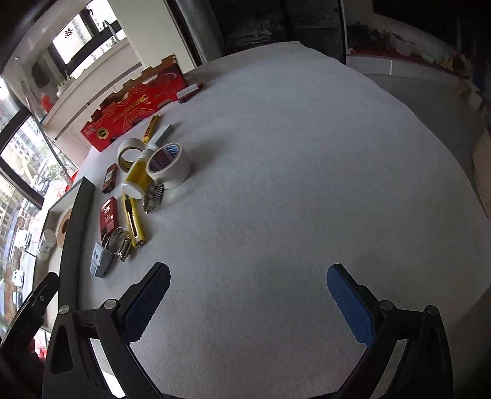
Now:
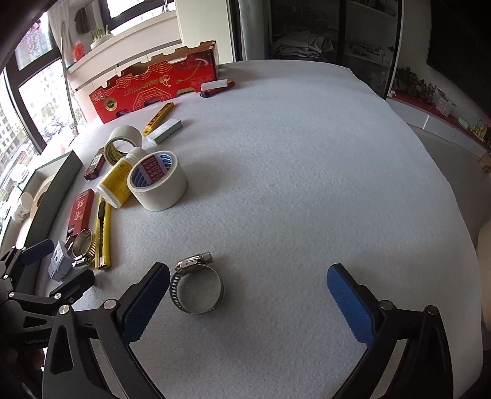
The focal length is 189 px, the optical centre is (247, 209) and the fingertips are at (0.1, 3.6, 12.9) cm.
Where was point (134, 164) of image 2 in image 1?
[148, 160]
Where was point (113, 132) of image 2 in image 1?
[120, 146]
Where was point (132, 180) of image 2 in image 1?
[151, 170]
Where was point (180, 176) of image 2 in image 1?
[185, 158]
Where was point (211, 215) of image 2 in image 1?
[216, 183]
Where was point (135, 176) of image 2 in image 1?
[151, 168]
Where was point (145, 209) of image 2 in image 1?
[164, 189]
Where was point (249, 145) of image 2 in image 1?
[231, 127]
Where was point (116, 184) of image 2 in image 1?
[137, 178]
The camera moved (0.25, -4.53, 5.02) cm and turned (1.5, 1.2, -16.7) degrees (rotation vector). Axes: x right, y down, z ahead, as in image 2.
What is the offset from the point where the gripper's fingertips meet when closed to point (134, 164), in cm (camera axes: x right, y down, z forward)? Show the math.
Match in image 1: (148, 160)
Lens distortion: too large to triangulate
Depth ≈ 16.1 cm
Right of the camera ≈ -11.3 cm
Down from the camera ≈ -4.5 cm
From the fingertips = (right, down, depth) − fingertips = (-11.3, -4.5, 16.1) − (0.1, 3.6, 12.9) = (-11.4, -8.1, 3.2) cm
Between the fingers? no
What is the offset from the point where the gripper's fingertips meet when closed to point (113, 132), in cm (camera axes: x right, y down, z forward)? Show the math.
Match in image 1: (120, 146)
Lens distortion: too large to triangulate
Depth ≈ 17.2 cm
Right of the camera ≈ -16.3 cm
Down from the camera ≈ -9.4 cm
From the fingertips = (right, down, depth) − fingertips = (-16.3, -9.4, 17.2) − (0.1, 3.6, 12.9) = (-16.4, -13.0, 4.3) cm
Between the fingers? no
